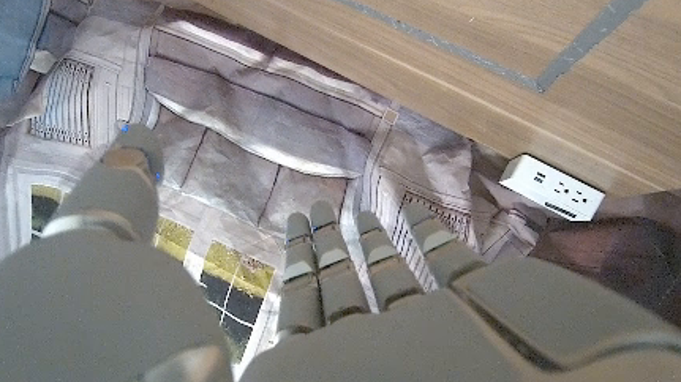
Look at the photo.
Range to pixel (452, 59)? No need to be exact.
49cm
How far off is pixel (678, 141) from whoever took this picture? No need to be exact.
40cm
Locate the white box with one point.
(555, 183)
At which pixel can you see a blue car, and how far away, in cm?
The camera can't see the blue car from here.
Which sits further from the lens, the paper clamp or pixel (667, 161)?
The camera can't see the paper clamp from here.
